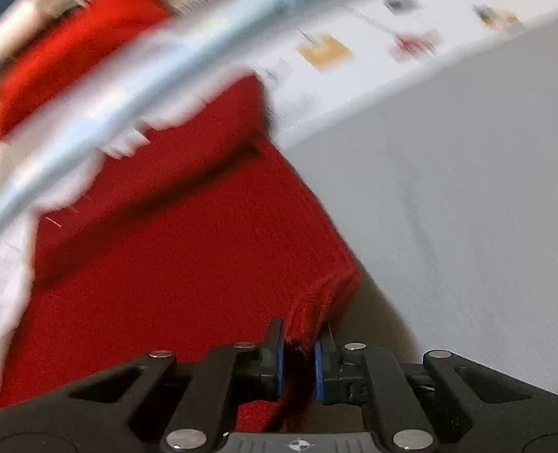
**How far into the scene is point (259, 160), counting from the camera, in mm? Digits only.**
417

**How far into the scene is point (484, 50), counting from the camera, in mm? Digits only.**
393

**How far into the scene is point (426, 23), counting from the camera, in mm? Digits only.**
484

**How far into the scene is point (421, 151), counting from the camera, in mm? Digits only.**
347

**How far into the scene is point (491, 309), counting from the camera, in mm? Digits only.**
228

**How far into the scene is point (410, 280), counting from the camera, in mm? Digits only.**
275

